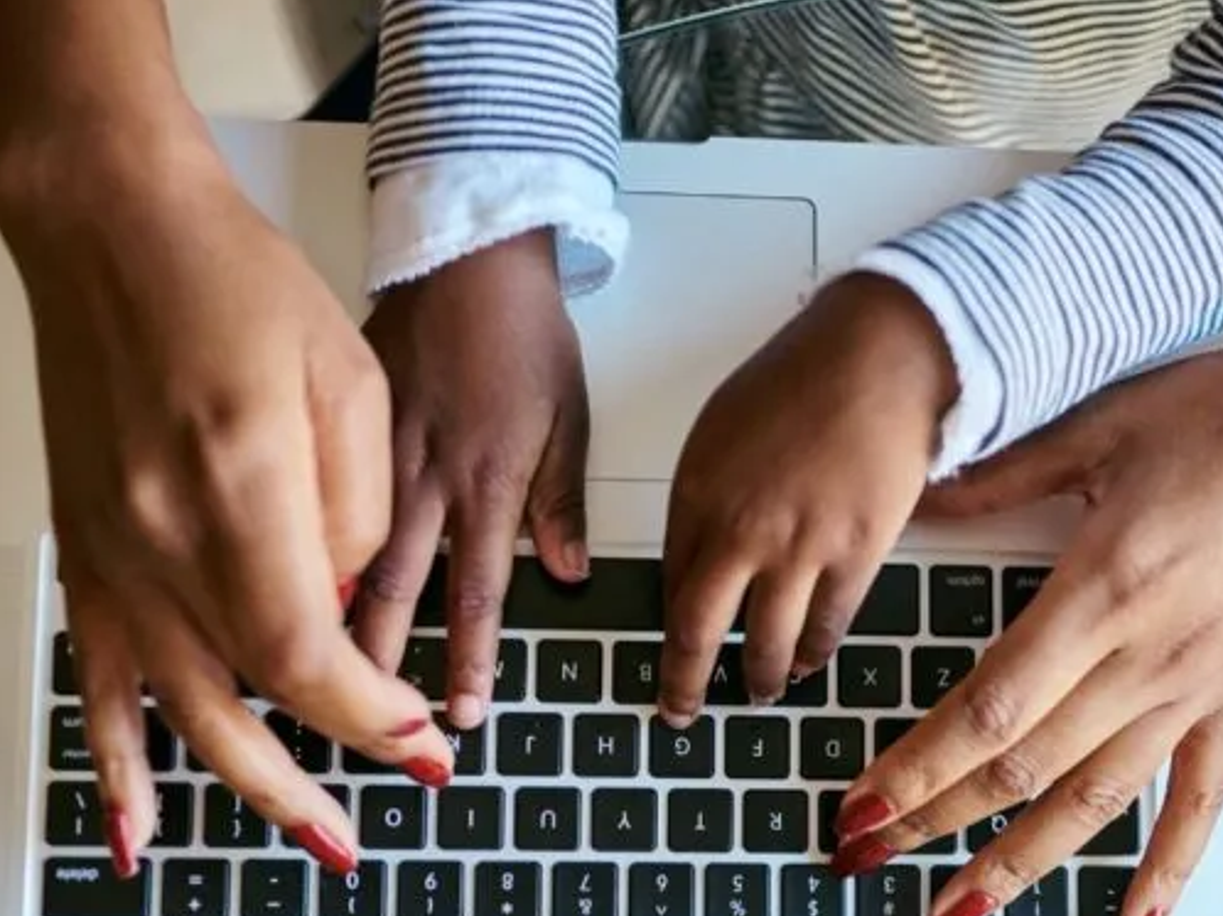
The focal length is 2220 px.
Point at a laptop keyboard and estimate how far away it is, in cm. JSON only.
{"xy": [585, 821], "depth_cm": 53.2}
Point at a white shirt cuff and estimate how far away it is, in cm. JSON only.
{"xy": [494, 214], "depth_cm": 51.7}
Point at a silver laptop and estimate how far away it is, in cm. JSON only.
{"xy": [539, 799], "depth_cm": 53.1}
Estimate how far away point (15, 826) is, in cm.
52.5
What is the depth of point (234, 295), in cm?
46.9
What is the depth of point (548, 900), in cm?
53.1
